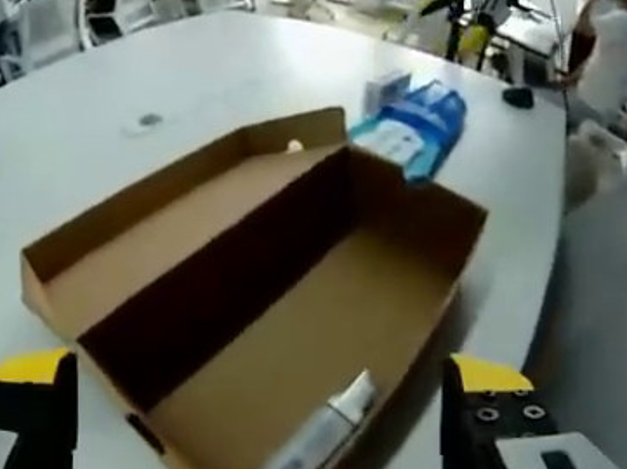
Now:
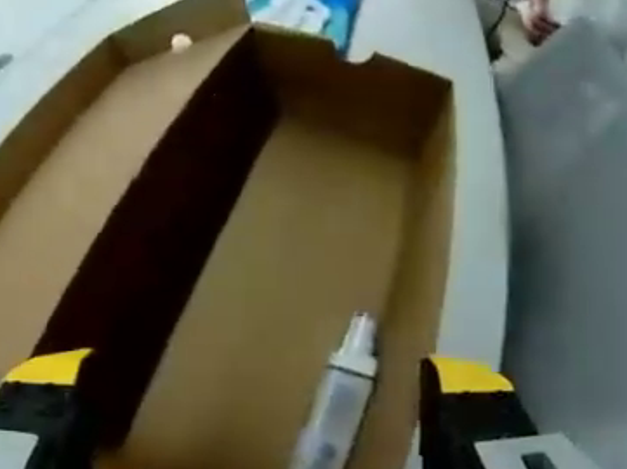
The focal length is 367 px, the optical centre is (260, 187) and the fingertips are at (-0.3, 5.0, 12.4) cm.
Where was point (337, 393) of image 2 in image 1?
[326, 426]
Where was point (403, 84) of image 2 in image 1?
[452, 212]
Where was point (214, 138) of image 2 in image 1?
[295, 224]
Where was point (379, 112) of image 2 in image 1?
[430, 231]
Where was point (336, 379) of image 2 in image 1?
[329, 416]
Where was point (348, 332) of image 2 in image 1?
[353, 384]
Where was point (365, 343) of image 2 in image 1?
[361, 399]
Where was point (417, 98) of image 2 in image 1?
[461, 226]
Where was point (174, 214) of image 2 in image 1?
[245, 270]
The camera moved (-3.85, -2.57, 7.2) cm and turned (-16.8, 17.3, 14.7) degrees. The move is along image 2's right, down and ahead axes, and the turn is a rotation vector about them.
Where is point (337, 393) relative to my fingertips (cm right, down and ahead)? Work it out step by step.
In image 1: (326, 426)
Lens distortion: too large to triangulate
Depth ≈ 16.9 cm
Right of the camera ≈ 4.1 cm
Down from the camera ≈ 10.8 cm
Offset = (right, down, depth) - fingertips = (4.1, 10.8, 16.9) - (-0.3, 5.0, 12.4) = (4.4, 5.8, 4.5) cm
Between the fingers? no
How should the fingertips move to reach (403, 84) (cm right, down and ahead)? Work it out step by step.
In image 1: (452, 212)
Lens distortion: too large to triangulate
Depth ≈ 24.3 cm
Right of the camera ≈ 10.3 cm
Down from the camera ≈ -7.4 cm
Offset = (right, down, depth) - fingertips = (10.3, -7.4, 24.3) - (-0.3, 5.0, 12.4) = (10.6, -12.4, 11.9) cm
Between the fingers? no
